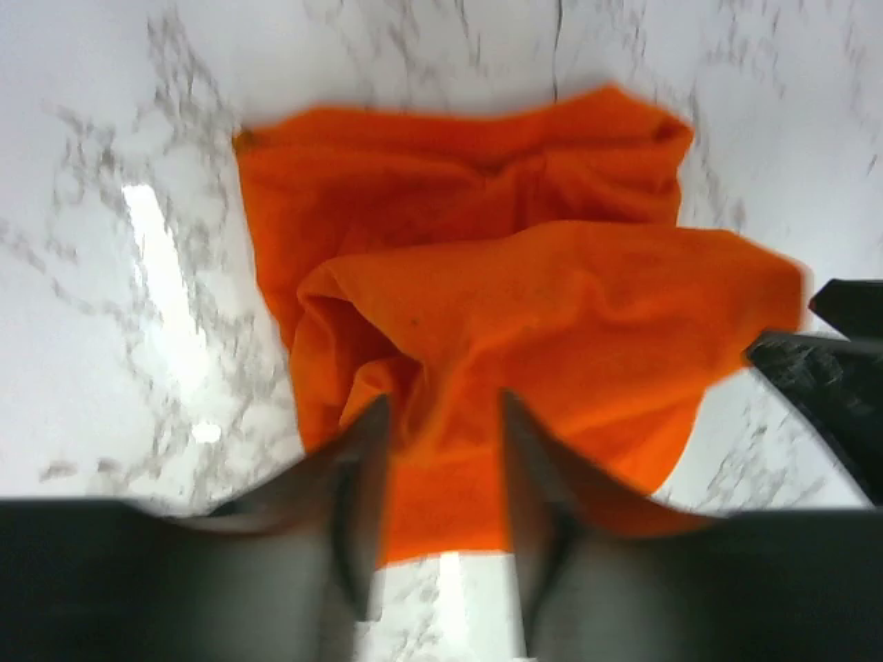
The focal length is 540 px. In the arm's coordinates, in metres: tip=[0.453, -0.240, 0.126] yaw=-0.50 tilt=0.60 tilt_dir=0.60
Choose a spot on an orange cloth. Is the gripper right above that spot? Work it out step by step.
Orange cloth: at (431, 275)
Going straight down, the gripper lands at: (374, 293)
Offset right in the image ≈ 0.012 m
Offset up in the image ≈ 0.021 m
Image right, in the arm's axes = (cos(yaw), sin(yaw)) = (cos(-0.50), sin(-0.50)) = (0.878, -0.479)
Image up, in the arm's axes = (-sin(yaw), cos(yaw)) = (0.479, 0.878)
Move = offset right × image right + offset up × image up = 0.012 × (0.878, -0.479) + 0.021 × (0.479, 0.878) = (0.021, 0.013) m
New position = tip + move = (0.453, -0.240) + (0.021, 0.013) = (0.474, -0.227) m
Length of the move = √(0.021² + 0.013²) = 0.025 m
Lined up (within 0.02 m)? 0.025 ≥ 0.02, so no
